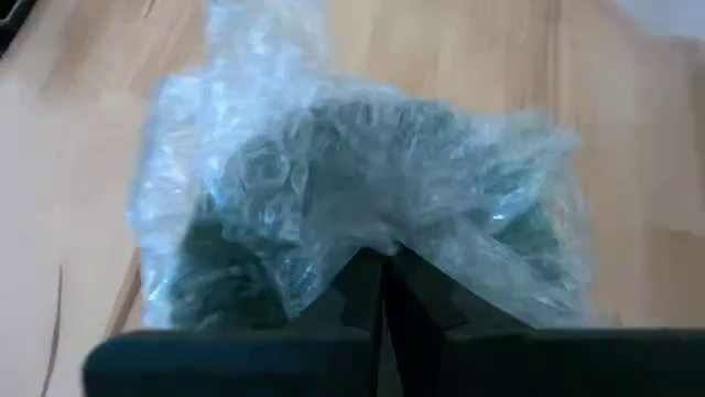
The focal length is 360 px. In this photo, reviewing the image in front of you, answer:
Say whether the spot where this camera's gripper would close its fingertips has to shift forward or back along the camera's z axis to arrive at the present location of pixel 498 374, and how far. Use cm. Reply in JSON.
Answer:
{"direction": "back", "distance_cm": 6.6}

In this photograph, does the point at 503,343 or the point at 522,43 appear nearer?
the point at 503,343

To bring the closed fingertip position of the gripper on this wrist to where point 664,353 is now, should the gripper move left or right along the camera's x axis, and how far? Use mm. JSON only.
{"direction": "right", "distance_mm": 20}

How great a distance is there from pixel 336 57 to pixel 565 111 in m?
0.139

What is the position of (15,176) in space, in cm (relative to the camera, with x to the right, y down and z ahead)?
(-15.8, -1.1, 16.6)

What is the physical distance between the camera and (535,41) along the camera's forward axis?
0.222 meters

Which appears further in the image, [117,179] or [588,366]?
[117,179]

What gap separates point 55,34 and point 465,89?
22.4cm

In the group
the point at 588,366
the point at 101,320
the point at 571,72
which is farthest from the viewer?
the point at 571,72

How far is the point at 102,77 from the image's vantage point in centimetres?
18.4

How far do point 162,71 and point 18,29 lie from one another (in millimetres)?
75

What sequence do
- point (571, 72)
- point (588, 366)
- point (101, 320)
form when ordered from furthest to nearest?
1. point (571, 72)
2. point (101, 320)
3. point (588, 366)

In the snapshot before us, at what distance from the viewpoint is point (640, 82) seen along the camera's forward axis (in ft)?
0.741

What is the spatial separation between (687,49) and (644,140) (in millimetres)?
88

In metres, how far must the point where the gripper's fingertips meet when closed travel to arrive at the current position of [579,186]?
0.147

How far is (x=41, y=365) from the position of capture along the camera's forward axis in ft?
0.486

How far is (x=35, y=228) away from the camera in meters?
0.161

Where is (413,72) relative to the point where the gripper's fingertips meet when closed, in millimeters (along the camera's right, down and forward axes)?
(25, -92, 96)

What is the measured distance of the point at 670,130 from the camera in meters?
0.216

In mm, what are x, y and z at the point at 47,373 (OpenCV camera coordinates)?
(-127, 72, 148)

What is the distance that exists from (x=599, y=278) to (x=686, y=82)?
154 millimetres

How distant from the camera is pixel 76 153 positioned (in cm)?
17.2

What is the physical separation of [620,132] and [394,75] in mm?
140

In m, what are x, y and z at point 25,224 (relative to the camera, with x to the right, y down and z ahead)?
(-0.149, 0.011, 0.161)

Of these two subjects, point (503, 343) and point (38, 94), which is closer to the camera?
point (503, 343)

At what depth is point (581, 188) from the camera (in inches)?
7.74

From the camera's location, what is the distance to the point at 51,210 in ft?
0.539
